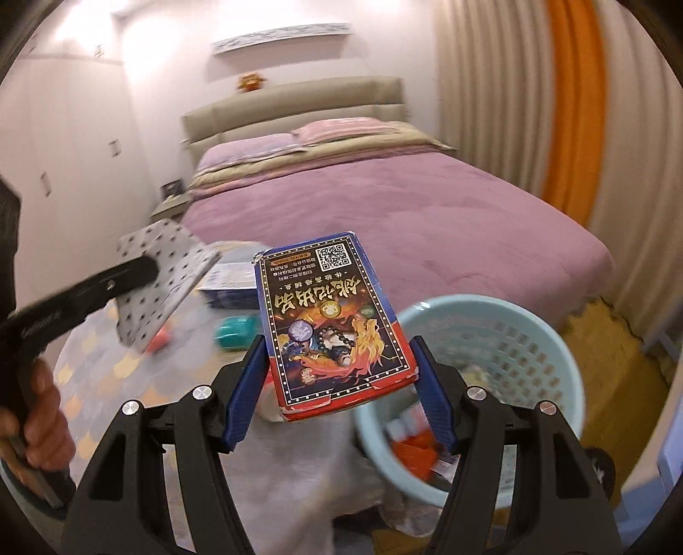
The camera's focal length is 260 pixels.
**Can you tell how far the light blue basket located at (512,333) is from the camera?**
30.2 centimetres.

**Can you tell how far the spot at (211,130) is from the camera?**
162.0 centimetres.

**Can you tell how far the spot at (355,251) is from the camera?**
13.0 centimetres.

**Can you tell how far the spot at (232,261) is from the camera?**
41.2 centimetres.

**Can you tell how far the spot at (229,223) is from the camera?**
102.0 centimetres.

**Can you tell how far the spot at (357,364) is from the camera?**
9.9 centimetres.

